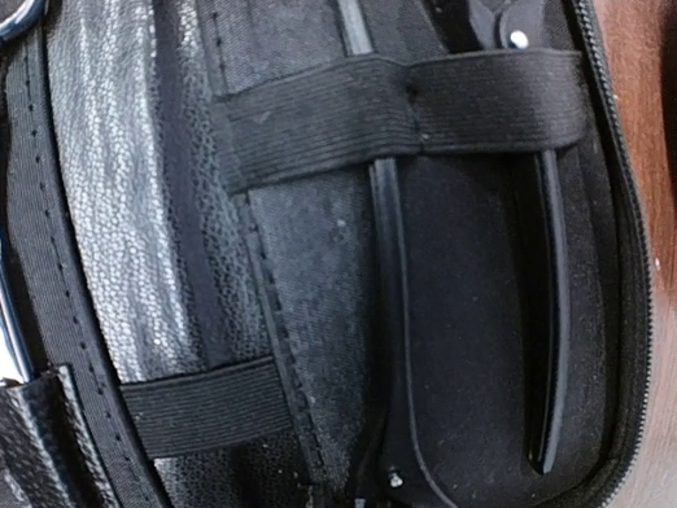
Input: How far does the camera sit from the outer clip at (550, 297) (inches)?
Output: Somewhere near 3.8 inches.
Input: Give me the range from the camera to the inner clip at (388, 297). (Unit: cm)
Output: It's roughly 8.8 centimetres from the lens.
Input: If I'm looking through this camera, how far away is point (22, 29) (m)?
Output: Maybe 0.064 metres.
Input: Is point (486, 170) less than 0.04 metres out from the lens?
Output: no
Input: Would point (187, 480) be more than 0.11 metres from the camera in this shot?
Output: no
